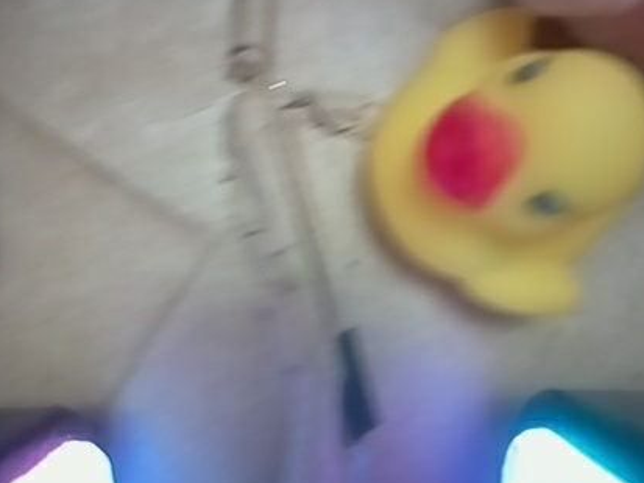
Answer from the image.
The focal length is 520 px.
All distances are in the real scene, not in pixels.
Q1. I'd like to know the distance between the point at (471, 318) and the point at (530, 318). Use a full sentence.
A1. The straight-line distance between the point at (471, 318) and the point at (530, 318) is 0.9 cm.

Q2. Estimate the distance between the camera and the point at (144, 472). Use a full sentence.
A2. The point at (144, 472) is at a depth of 6.0 cm.

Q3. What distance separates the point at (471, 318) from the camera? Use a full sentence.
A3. Along the camera's viewing axis, the point at (471, 318) is 6.8 cm out.

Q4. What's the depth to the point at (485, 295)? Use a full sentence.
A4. As far as I can tell, the point at (485, 295) is 6.3 cm from the camera.

